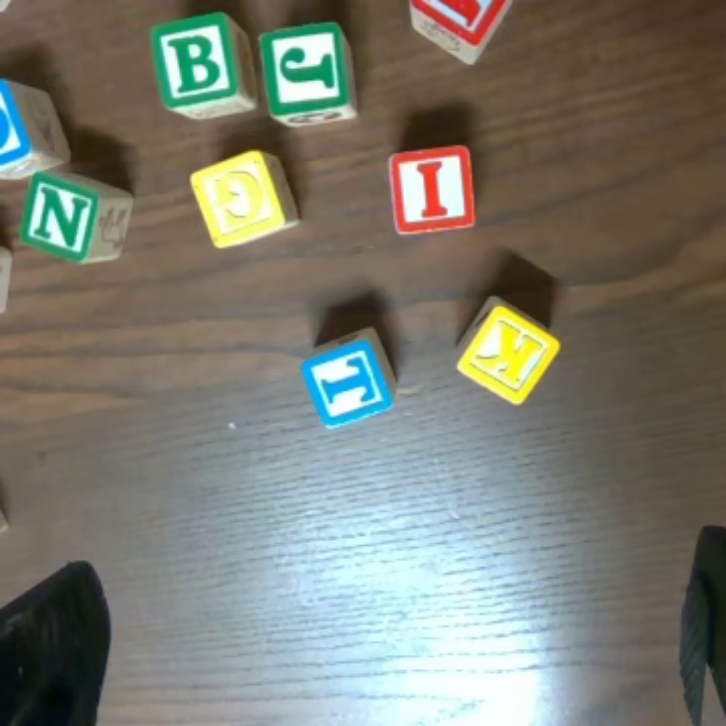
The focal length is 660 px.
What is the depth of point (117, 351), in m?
0.30
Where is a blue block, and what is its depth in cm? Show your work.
Position in the image: (345, 372)
Edges: (313, 397), (388, 367)
Apparent size = √((388 - 313)² + (397 - 367)²) = 81 px
True size ≈ 3.3 cm
Distance from the camera = focal length × true size / apparent size = 660 × 3.3 / 81 = 26.9 cm
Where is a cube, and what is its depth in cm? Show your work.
Position in the image: (202, 51)
Edges: (158, 76), (251, 58)
Apparent size = √((251 - 158)² + (76 - 58)²) = 95 px
True size ≈ 3.6 cm
Distance from the camera = focal length × true size / apparent size = 660 × 3.6 / 95 = 25.0 cm
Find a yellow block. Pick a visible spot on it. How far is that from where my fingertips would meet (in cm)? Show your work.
Where the fingertips would meet: at (375, 600), depth ≈ 9.5 cm
Yellow block: at (511, 351), depth ≈ 25.6 cm
Forward = object depth - fingertip depth = 25.6 - 9.5 = 16.1 cm
Right of the fingertips ≈ 5.3 cm
Down from the fingertips ≈ -3.8 cm
Total distance = √(forward² + right² + down²) = √(16.1² + 5.3² + (-3.8)²) = 17.4 cm
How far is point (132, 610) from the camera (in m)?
0.33
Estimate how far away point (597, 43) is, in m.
0.26
